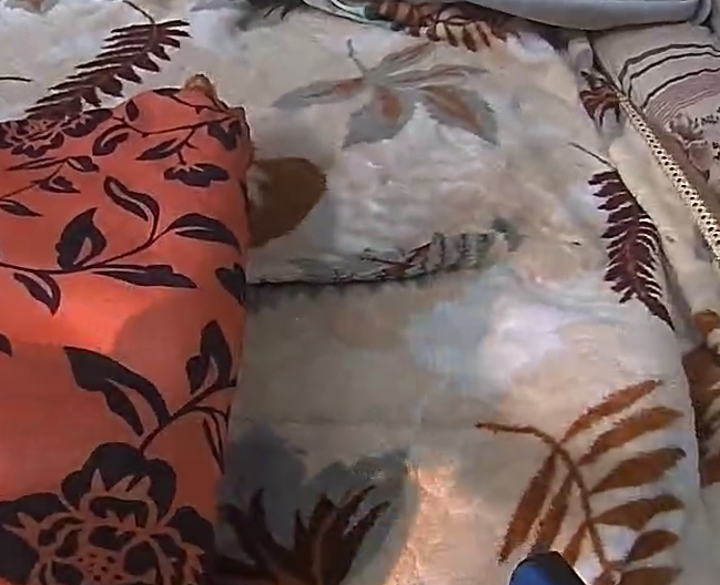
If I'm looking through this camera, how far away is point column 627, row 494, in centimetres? 24.5
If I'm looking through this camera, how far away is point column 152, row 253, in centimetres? 26.9
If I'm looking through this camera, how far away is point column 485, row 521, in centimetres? 25.4
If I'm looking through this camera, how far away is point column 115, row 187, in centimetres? 29.5
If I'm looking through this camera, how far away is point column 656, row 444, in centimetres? 25.8
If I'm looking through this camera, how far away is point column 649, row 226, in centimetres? 43.4
